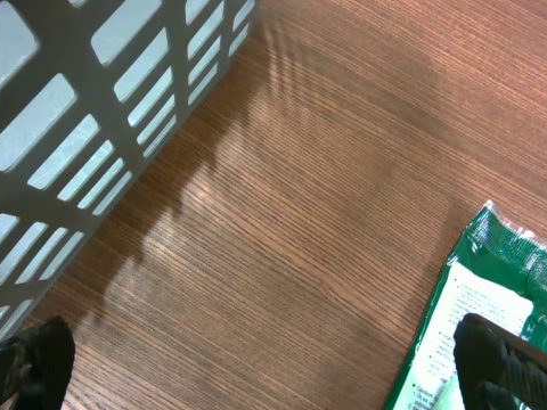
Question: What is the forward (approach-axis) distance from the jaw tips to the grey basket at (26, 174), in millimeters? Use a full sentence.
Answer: The fingertips would draw even with the grey basket at (26, 174) after a forward move of 22 millimeters.

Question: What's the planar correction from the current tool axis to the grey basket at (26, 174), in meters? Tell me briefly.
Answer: You'd move 0.064 meters to the left and 0.036 meters up.

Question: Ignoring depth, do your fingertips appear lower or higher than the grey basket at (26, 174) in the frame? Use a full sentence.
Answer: In the frame, the fingertips appear lower than the grey basket at (26, 174).

